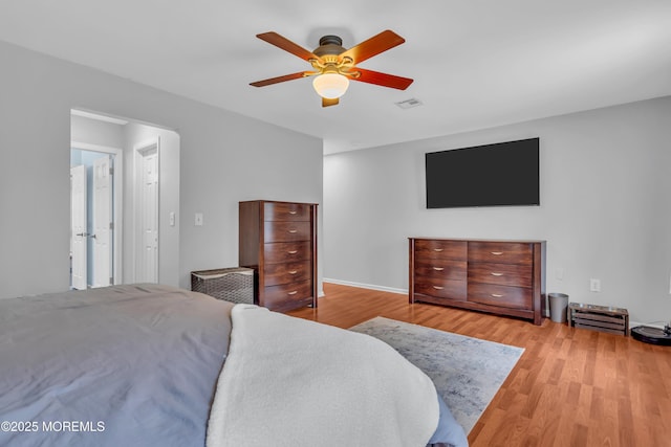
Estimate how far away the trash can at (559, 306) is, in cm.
359.2
